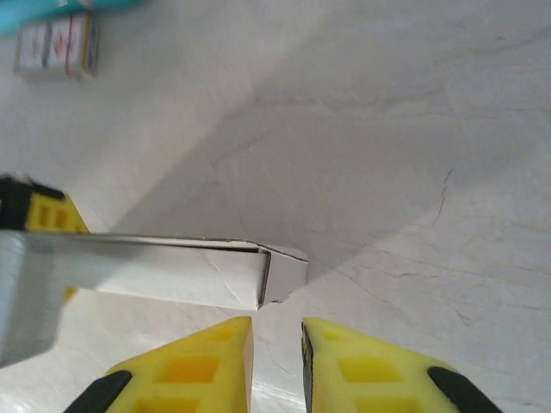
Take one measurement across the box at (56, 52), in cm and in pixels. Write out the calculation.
True size ≈ 6.1 cm
Endpoints: (55, 20), (57, 78)
Apparent size = sqrt((57 - 55)^2 + (78 - 20)^2) = 58 px
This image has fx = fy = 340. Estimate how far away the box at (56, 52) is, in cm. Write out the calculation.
Depth = focal length * true size / apparent size = 340 * 6.1 / 58 = 35.8 cm
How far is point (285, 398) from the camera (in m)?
0.268
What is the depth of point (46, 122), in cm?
36.0
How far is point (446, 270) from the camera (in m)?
0.251
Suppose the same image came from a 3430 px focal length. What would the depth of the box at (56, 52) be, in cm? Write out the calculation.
Depth = focal length * true size / apparent size = 3430 * 6.1 / 58 = 360.7 cm
